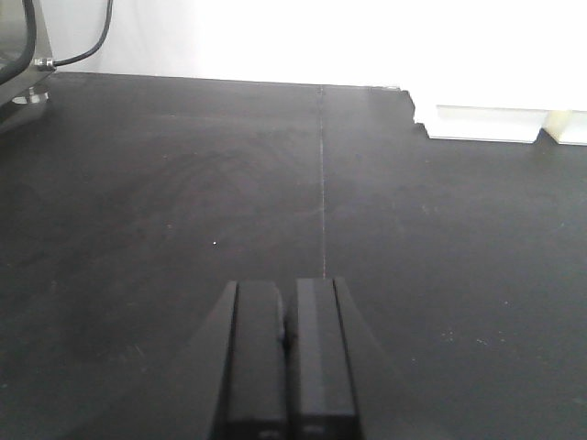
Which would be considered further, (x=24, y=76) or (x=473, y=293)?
(x=24, y=76)

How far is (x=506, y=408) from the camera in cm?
26.1

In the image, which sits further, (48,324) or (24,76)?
(24,76)

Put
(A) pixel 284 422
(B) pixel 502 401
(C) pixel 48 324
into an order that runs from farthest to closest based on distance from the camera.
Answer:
(C) pixel 48 324 → (B) pixel 502 401 → (A) pixel 284 422

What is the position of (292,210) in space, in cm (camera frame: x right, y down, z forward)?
(0.7, 0.9, 42.8)

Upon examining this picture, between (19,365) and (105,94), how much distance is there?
493 millimetres

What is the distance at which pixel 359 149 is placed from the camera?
0.544m

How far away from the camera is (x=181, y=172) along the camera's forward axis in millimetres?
484

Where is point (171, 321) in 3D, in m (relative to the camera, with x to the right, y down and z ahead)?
(-0.077, 0.082, 0.309)

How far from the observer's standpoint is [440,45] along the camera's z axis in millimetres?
704

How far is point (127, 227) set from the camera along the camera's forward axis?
1.307ft

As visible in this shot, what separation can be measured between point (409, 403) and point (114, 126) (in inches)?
22.94

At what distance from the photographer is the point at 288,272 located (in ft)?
1.162

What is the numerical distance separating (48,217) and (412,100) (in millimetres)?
524

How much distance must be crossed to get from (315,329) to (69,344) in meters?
0.255

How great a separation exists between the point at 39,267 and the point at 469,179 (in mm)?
417

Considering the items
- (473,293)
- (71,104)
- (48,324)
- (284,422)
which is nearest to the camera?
(284,422)

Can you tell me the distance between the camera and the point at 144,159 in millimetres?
507

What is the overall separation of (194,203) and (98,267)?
110 mm

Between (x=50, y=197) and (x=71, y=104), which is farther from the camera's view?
(x=71, y=104)

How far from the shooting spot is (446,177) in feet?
1.610

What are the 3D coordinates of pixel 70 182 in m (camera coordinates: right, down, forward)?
(-0.217, -0.018, 0.461)

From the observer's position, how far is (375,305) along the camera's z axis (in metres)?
0.327
